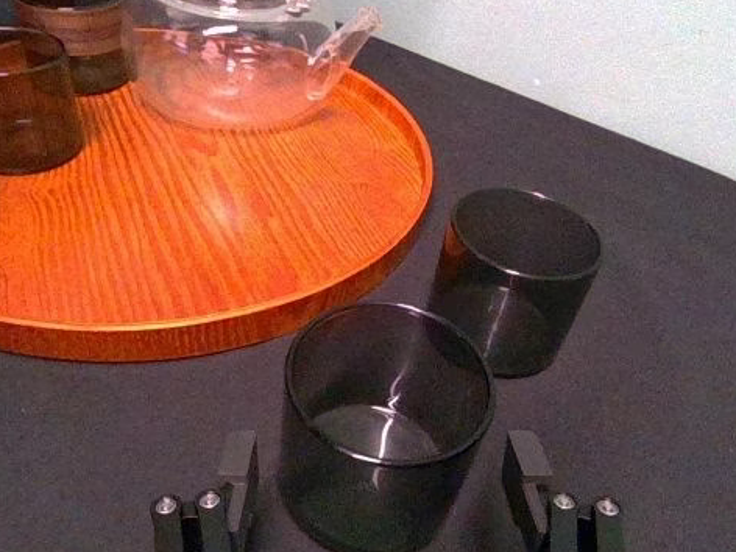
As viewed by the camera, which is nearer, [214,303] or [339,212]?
[214,303]

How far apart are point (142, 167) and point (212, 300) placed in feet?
0.40

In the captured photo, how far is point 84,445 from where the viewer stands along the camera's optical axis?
0.22 metres

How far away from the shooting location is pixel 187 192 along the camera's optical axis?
0.34 m

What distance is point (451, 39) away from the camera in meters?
0.55

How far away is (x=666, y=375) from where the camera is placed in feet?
0.94

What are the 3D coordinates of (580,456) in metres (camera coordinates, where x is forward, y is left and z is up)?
(0.244, -0.084, -0.071)

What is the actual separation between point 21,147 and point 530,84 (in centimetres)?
39.4

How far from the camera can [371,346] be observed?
0.23 meters

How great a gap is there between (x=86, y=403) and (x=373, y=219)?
177 mm

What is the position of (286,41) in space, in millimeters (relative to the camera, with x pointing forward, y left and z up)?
(372, 50, 144)

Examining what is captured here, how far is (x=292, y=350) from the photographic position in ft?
0.64

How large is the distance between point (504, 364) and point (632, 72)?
0.32 m

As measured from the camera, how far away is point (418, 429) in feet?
0.79

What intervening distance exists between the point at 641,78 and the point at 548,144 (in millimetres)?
96

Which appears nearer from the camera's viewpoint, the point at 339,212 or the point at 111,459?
the point at 111,459

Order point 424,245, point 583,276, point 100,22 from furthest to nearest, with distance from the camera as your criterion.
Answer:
point 100,22 → point 424,245 → point 583,276

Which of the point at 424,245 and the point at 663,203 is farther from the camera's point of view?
the point at 663,203

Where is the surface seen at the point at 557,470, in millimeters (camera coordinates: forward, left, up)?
(238, -73, -75)

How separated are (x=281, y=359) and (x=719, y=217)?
1.018 ft

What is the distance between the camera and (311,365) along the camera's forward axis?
0.707ft

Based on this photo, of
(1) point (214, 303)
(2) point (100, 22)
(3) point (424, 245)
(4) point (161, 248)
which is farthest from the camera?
(2) point (100, 22)

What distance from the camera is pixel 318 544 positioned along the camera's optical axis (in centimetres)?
20.5
